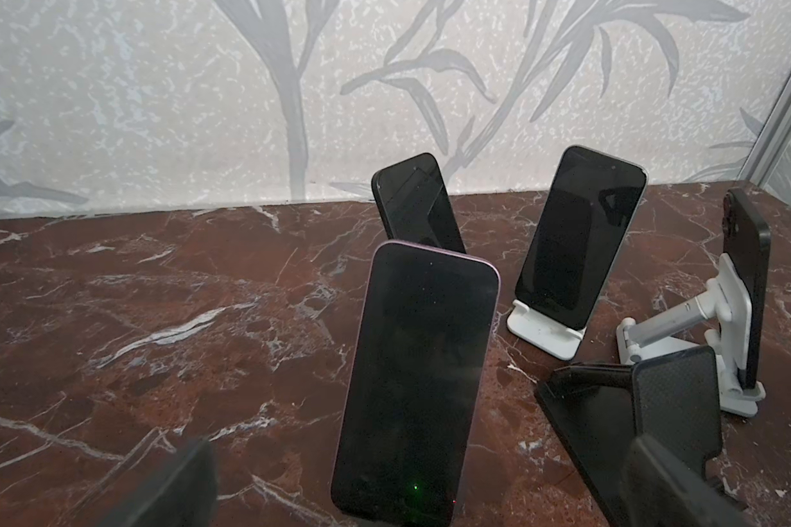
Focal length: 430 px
Prompt: Is the dark phone at pixel x=408, y=185 less than 480 millimeters from where the fingers end?
Response: Yes.

